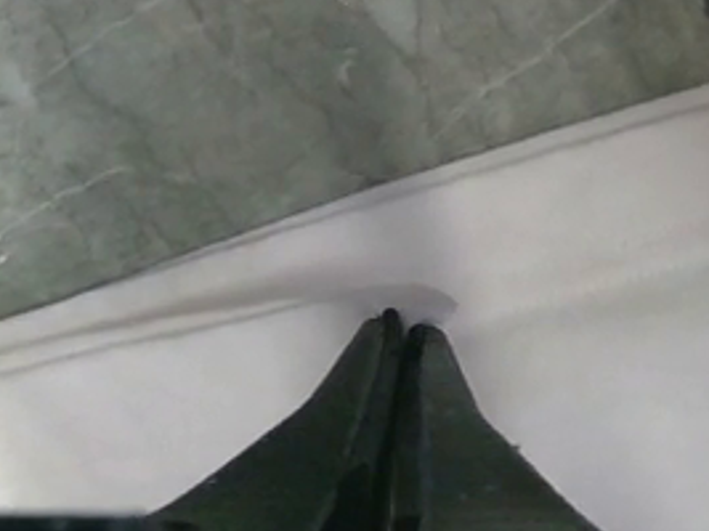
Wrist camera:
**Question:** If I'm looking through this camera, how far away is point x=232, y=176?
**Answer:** 17.5cm

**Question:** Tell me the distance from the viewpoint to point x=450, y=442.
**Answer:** 9.9cm

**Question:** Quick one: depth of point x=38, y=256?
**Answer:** 17.6cm

